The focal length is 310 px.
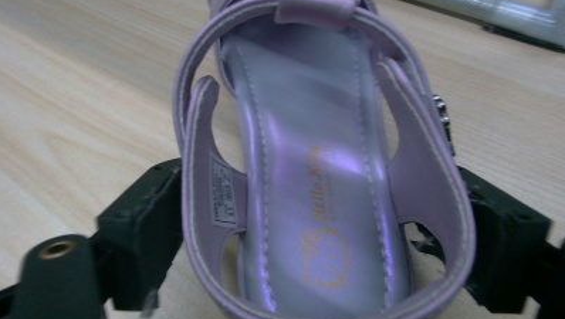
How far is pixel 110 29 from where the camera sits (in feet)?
0.546

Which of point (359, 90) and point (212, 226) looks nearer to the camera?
point (212, 226)

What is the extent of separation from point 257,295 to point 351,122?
6.8 cm

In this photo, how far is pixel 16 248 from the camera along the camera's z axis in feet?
0.386

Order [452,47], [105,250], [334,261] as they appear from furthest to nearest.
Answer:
[452,47] > [334,261] > [105,250]

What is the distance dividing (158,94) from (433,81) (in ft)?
0.421

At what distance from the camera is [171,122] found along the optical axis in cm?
13.8

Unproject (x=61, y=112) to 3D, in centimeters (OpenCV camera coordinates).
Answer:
(-10.6, -2.2, 14.4)

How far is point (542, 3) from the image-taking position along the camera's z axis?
153mm

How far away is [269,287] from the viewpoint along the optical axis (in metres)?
0.094

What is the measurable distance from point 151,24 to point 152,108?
2.23 inches

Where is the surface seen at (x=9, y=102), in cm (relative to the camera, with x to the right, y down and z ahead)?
(-13.5, -2.8, 14.8)

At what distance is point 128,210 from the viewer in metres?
0.063

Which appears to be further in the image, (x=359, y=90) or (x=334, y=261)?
(x=359, y=90)

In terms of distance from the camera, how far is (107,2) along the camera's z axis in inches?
6.95

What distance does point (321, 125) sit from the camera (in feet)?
0.381

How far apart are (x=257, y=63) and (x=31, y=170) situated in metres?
0.110

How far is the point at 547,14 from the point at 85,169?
21.2cm

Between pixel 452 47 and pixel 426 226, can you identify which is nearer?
pixel 426 226

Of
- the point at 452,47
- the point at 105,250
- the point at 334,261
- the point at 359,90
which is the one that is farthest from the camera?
the point at 452,47

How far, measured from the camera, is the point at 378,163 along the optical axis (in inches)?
4.28

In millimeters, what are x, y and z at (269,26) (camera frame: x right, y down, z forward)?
(-6, -57, 130)

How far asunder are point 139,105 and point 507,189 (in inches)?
6.26
